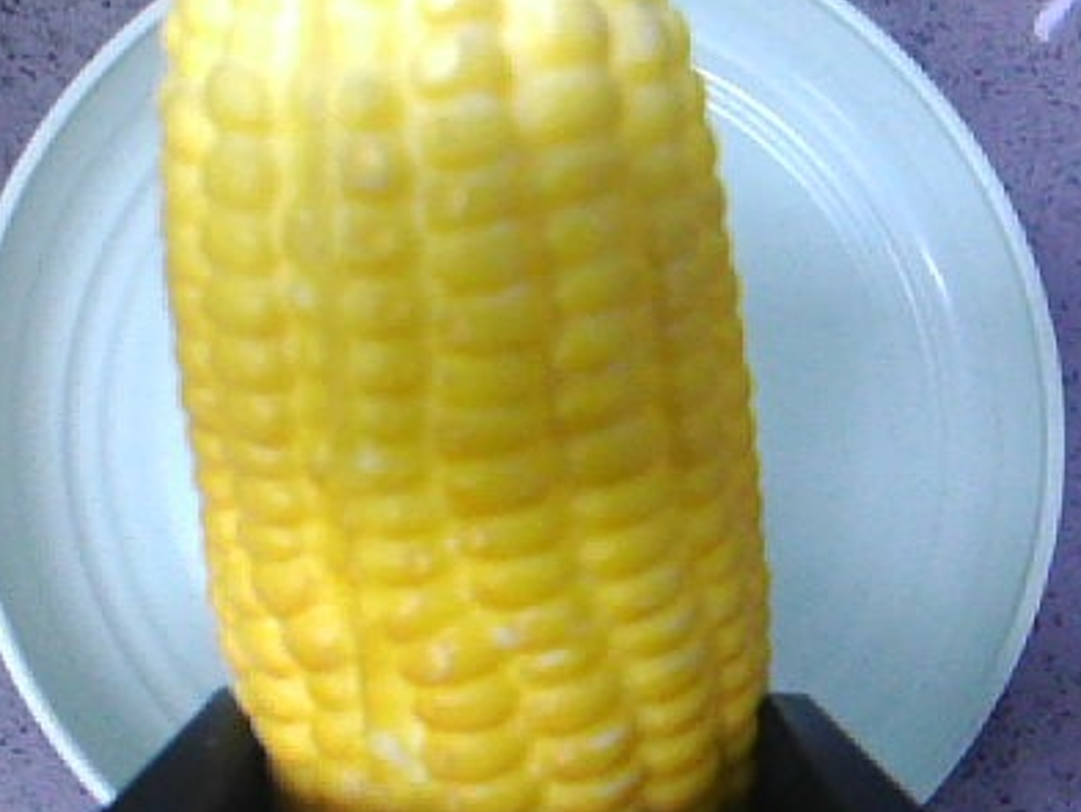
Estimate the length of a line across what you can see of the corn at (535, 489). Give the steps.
Actual size ≈ 4.2 cm
Edges: (206, 517), (755, 472)
Size in the image = √((755 − 206)² + (517 − 472)²) = 551 px
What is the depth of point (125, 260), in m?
0.258
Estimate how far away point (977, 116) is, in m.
0.293
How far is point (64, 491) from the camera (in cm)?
24.9
